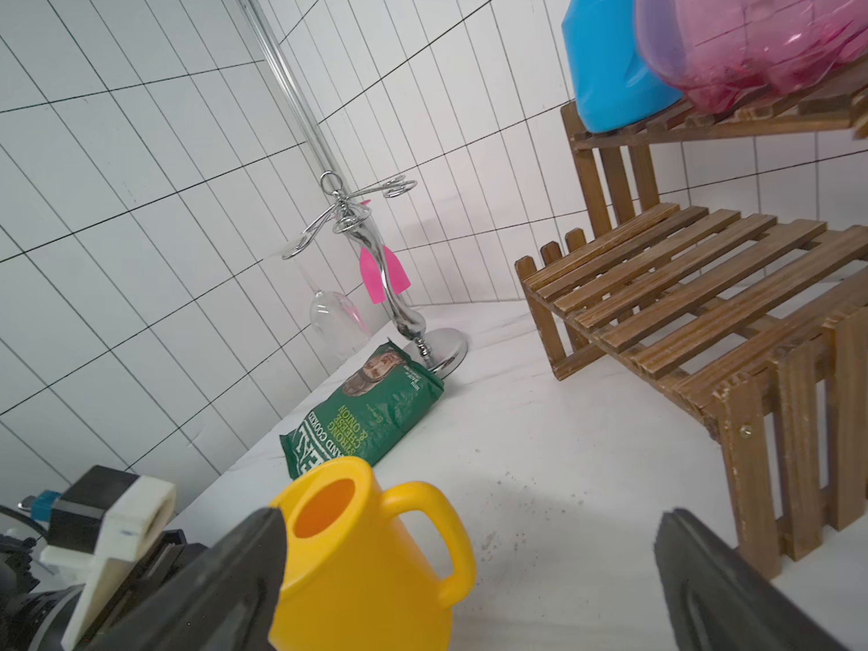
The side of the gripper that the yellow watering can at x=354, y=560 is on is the left.
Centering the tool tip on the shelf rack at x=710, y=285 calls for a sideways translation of 194mm to the right.
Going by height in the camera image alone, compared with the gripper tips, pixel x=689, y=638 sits lower.
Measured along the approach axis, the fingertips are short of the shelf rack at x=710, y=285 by 229mm.
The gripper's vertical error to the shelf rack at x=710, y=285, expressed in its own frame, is 37mm down.
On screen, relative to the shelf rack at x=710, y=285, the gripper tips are lower.
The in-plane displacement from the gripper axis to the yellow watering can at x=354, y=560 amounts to 65mm to the left and 121mm down.
